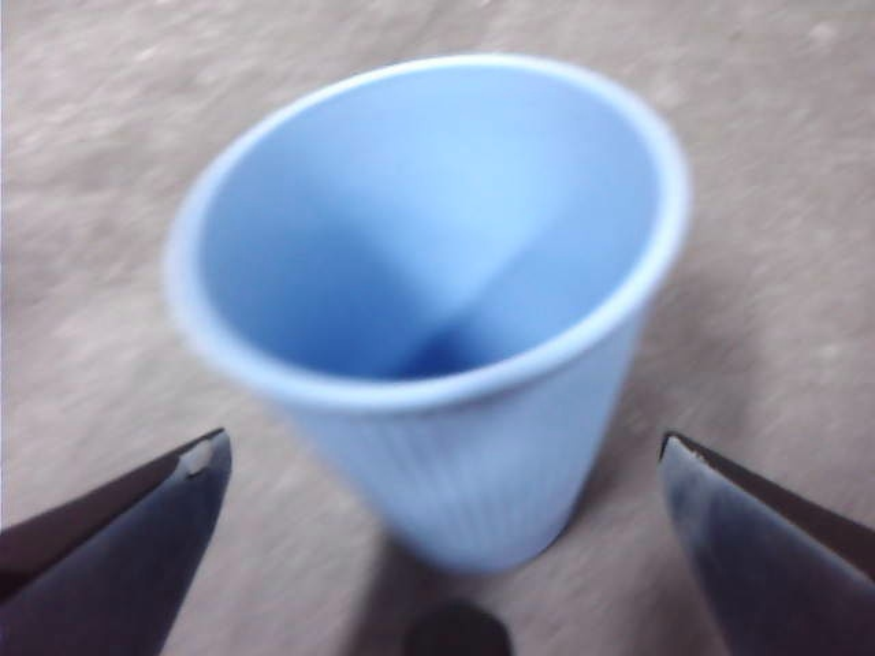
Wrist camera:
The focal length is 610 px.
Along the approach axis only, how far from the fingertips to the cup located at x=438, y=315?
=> 0.047 m.
